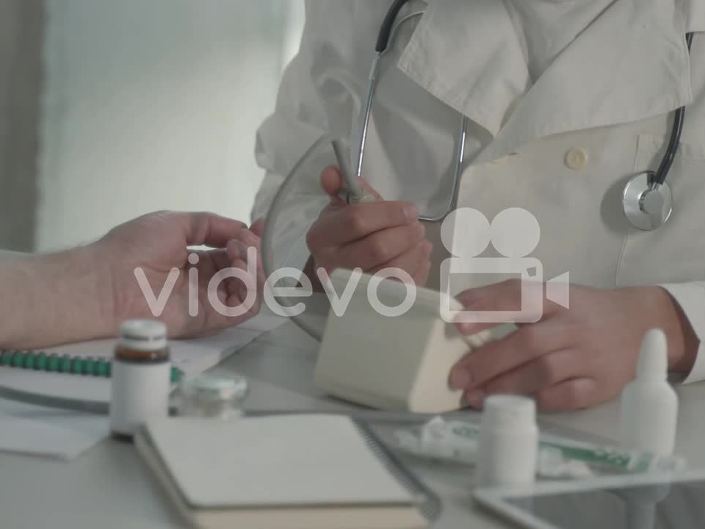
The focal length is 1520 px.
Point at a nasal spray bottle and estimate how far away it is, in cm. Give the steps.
Location: (650, 401)
Edge pixels: (647, 451), (654, 328)
Size in the image = sqrt((654 - 647)^2 + (451 - 328)^2) = 123 px
Physical size ≈ 7.4 cm
Depth = focal length * physical size / size in the image = 1520 * 7.4 / 123 = 91.4 cm
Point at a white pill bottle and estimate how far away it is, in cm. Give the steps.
Location: (139, 378)
Edge pixels: (129, 439), (147, 320)
Size in the image = sqrt((147 - 129)^2 + (439 - 320)^2) = 120 px
Physical size ≈ 7.1 cm
Depth = focal length * physical size / size in the image = 1520 * 7.1 / 120 = 89.9 cm
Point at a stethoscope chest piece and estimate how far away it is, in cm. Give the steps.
Location: (646, 201)
Edge pixels: (641, 173), (651, 231)
Size in the image = sqrt((651 - 641)^2 + (231 - 173)^2) = 59 px
Physical size ≈ 5.0 cm
Depth = focal length * physical size / size in the image = 1520 * 5.0 / 59 = 128.8 cm
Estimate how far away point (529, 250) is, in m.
1.38
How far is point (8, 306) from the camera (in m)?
1.08
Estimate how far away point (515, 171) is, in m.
1.37
